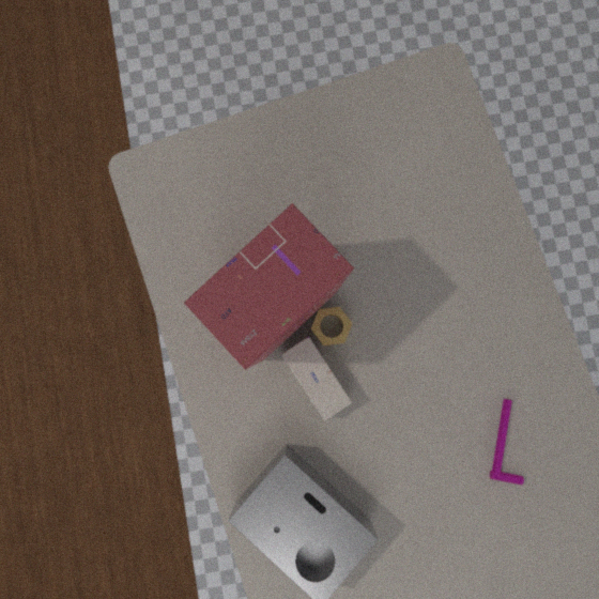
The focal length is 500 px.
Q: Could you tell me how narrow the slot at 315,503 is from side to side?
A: 0.8 centimetres
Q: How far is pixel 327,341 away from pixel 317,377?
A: 4.0 centimetres
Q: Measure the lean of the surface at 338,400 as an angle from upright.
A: 90°
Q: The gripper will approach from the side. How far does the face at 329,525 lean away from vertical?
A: 90°
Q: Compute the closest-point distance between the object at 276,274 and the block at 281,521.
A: 9.2 centimetres
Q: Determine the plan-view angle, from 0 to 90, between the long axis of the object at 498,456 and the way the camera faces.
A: 13°
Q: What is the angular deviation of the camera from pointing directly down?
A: 5°
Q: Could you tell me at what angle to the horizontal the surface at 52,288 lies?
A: 0°
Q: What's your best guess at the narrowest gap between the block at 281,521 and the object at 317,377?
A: 4.7 centimetres
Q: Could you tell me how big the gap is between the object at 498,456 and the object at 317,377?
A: 16.1 centimetres
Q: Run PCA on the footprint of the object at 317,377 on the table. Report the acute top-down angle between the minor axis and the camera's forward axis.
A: 57°
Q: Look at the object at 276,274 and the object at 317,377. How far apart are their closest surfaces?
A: 0.8 centimetres
